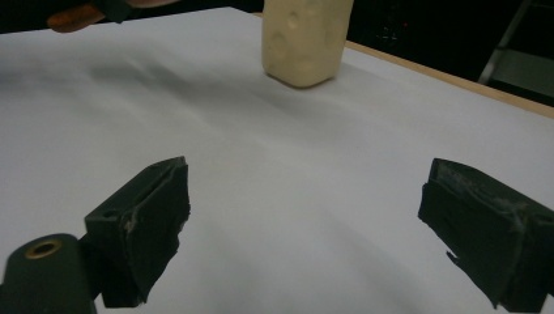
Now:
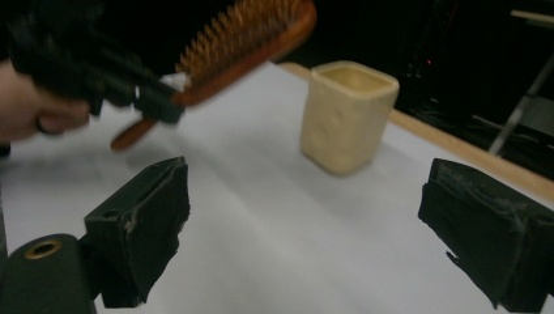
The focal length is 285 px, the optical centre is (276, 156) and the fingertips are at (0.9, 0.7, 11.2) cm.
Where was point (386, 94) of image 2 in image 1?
out of view
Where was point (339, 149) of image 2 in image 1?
[299, 56]
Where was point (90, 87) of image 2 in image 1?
out of view
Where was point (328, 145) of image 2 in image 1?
[288, 54]
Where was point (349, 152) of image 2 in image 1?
[310, 58]
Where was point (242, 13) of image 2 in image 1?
out of view
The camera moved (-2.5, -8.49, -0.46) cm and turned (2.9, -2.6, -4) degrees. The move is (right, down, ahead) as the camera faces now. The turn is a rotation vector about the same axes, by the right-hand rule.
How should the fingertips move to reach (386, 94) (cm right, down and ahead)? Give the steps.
Same point in image 1: out of view, so can't triangulate
Depth ≈ 30.3 cm
Right of the camera = (x - centre x) · depth / focal length = (386 - 276) · 30.3 / 285 = 11.7 cm
Down from the camera = (y - centre y) · depth / focal length = (94 - 156) · 30.3 / 285 = -6.6 cm
Offset = (right, down, depth) - fingertips = (11.7, -6.6, 30.3) - (0.9, 0.7, 11.2) = (10.8, -7.3, 19.1) cm
Is that point where the fingertips would close? no
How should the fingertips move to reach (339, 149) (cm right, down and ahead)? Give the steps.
Same point in image 1: (299, 56)
Lens distortion: small
Without the rotation = (299, 56) rotated by (-2.9, 2.6, 4) degrees = (318, 74)
Disparity in y = 74 - 149 = -75 px
Pixels from centre = 74 - 156 = -82 px
Depth = (focal length · move down - pixels from centre · move ahead) / disparity = (285 · (-8.49) - (-82) · (-0.46)) / (-75) = (-2419.65 - 37.72) / (-75) = -2457.37 / (-75) = 32.8 cm
Right of the camera = (x - centre x) · depth / focal length = (339 - 276) · 32.8 / 285 = 7.3 cm
Down from the camera = (y - centre y) · depth / focal length = (149 - 156) · 32.8 / 285 = -0.8 cm
Offset = (right, down, depth) - fingertips = (7.3, -0.8, 32.8) - (0.9, 0.7, 11.2) = (6.4, -1.5, 21.6) cm
Is that point where the fingertips would close? no
